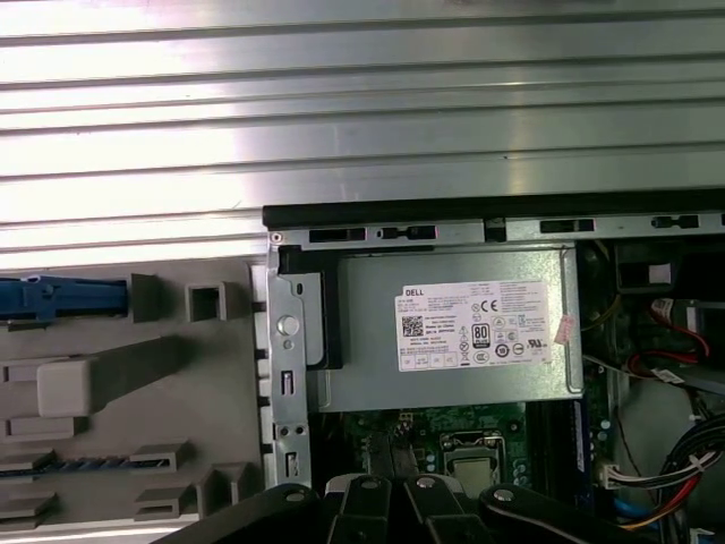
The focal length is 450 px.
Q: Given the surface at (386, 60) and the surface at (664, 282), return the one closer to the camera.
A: The surface at (664, 282).
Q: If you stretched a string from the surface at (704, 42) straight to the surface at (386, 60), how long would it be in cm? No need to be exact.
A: 28 centimeters.
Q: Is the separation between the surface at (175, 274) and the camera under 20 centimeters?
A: No.
